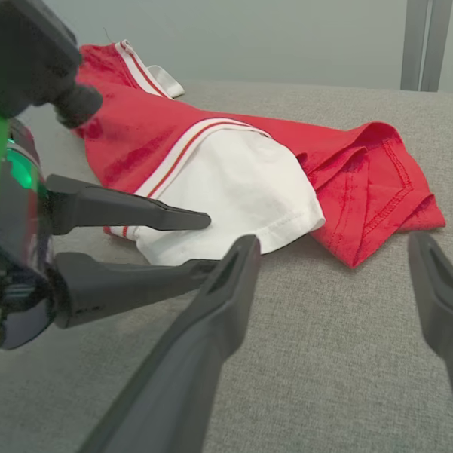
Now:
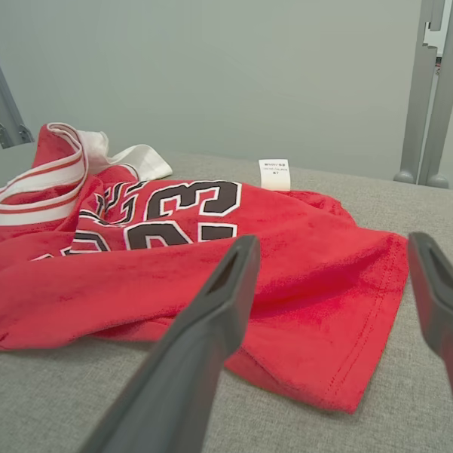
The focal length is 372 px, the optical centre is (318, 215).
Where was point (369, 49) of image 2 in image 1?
out of view
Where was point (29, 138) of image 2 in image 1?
hidden
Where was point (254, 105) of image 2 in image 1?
[252, 35]
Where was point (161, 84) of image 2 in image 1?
[158, 21]
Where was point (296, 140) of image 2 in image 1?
[296, 68]
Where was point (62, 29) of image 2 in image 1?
out of view
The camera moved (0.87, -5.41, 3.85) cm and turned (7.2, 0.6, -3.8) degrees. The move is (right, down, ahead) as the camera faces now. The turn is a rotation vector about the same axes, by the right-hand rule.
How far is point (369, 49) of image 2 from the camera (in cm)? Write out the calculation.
In image 1: out of view, so can't triangulate
Depth: about 63.7 cm
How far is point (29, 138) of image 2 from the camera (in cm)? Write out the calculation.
In image 1: hidden, so can't triangulate
Depth: about 96.6 cm
